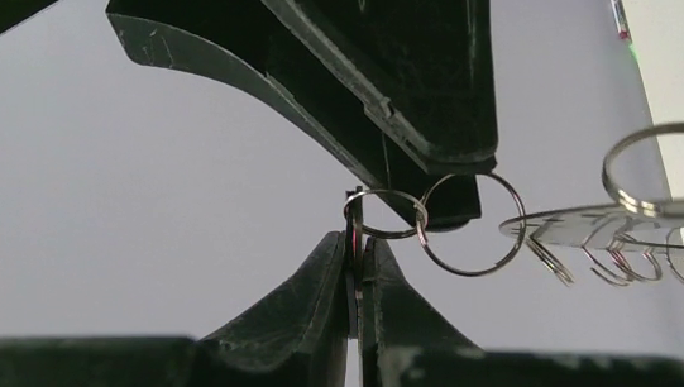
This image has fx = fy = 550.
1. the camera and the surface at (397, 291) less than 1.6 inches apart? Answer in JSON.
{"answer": false}
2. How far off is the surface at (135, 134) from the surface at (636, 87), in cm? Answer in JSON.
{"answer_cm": 68.9}
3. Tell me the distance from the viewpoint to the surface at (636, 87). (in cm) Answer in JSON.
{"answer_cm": 74.9}
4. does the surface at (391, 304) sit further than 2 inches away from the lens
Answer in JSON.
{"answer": true}
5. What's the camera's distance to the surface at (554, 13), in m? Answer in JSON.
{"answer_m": 0.815}
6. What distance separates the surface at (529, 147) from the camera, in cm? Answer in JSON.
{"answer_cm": 72.8}
